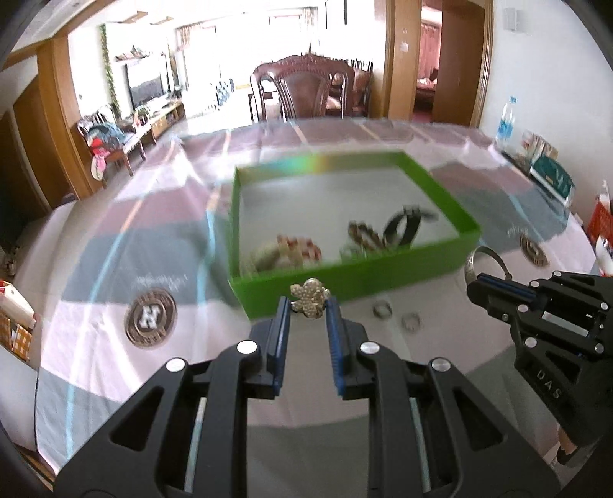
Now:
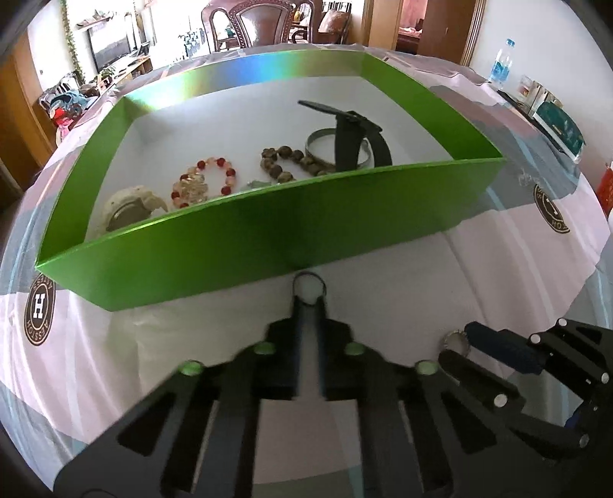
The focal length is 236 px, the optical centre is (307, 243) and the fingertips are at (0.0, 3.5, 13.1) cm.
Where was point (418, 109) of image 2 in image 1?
[435, 198]
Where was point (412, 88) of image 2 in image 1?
[429, 180]
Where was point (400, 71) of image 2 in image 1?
[421, 165]
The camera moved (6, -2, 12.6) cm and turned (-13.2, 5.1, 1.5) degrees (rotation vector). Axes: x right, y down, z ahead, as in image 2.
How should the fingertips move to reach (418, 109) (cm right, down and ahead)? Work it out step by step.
In image 1: (435, 198)
Lens distortion: too large to triangulate
Depth ≈ 16.3 cm
Right of the camera ≈ 9.6 cm
Down from the camera ≈ -11.5 cm
From the fingertips = (right, down, depth) − fingertips = (9.6, -11.5, 16.3) − (0.0, 3.5, 13.1) = (9.6, -15.0, 3.2) cm
Would the fingertips close on that exact spot? no
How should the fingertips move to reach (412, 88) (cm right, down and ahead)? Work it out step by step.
In image 1: (429, 180)
Lens distortion: too large to triangulate
Depth ≈ 15.9 cm
Right of the camera ≈ 9.2 cm
Down from the camera ≈ -13.6 cm
From the fingertips = (right, down, depth) − fingertips = (9.2, -13.6, 15.9) − (0.0, 3.5, 13.1) = (9.2, -17.1, 2.8) cm
Would the fingertips close on that exact spot? no
